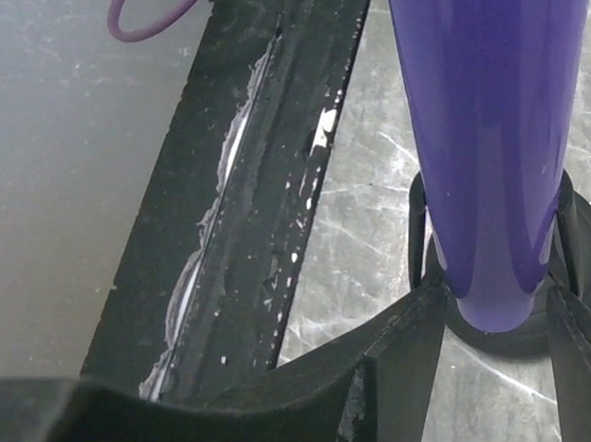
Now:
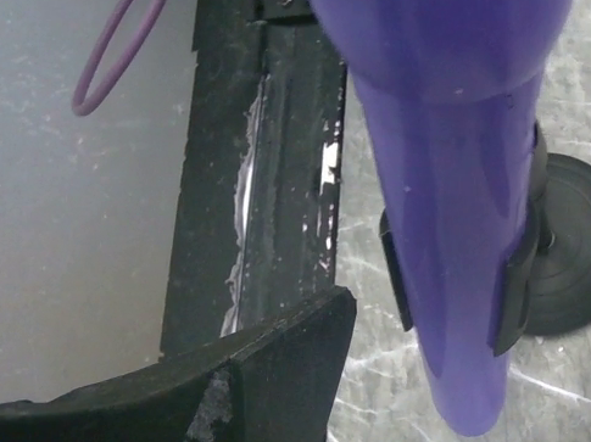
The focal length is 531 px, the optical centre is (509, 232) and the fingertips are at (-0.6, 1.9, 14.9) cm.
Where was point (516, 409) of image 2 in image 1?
[468, 395]
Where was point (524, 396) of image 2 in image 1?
[479, 383]
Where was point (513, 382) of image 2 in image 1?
[470, 368]
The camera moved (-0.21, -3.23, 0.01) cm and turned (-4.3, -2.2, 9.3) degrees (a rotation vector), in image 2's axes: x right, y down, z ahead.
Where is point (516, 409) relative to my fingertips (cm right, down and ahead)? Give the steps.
Match in image 1: (468, 395)
Lens distortion: small
Without the rotation = (468, 395) rotated by (4.3, 2.2, -9.3) degrees = (512, 355)
Disparity in y = 355 - 409 = -54 px
Pixels from centre = 355 - 232 = 123 px
Depth = (focal length × move down - pixels from centre × move ahead) / disparity = (531 × (-3.23) - 123 × 0.01) / (-54) = (-1715.13 - 1.23) / (-54) = -1716.36 / (-54) = 31.8 cm
Right of the camera = (x - centre x) × depth / focal length = (516 - 509) × 31.8 / 531 = 0.4 cm
Down from the camera = (y - centre y) × depth / focal length = (409 - 232) × 31.8 / 531 = 10.6 cm
Offset = (right, down, depth) - fingertips = (0.4, 10.6, 31.8) - (-0.6, 1.9, 14.9) = (1.0, 8.7, 16.9) cm
If I closed now, would that point be between the fingertips? no
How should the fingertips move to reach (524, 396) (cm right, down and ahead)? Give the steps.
Match in image 1: (479, 383)
Lens distortion: small
Without the rotation = (479, 383) rotated by (4.3, 2.2, -9.3) degrees = (521, 342)
Disparity in y = 342 - 396 = -54 px
Pixels from centre = 342 - 232 = 110 px
Depth = (focal length × move down - pixels from centre × move ahead) / disparity = (531 × (-3.23) - 110 × 0.01) / (-54) = (-1715.13 - 1.1) / (-54) = -1716.23 / (-54) = 31.8 cm
Right of the camera = (x - centre x) × depth / focal length = (524 - 509) × 31.8 / 531 = 0.9 cm
Down from the camera = (y - centre y) × depth / focal length = (396 - 232) × 31.8 / 531 = 9.8 cm
Offset = (right, down, depth) - fingertips = (0.9, 9.8, 31.8) - (-0.6, 1.9, 14.9) = (1.5, 7.9, 16.9) cm
If I closed now, would that point be between the fingertips? no
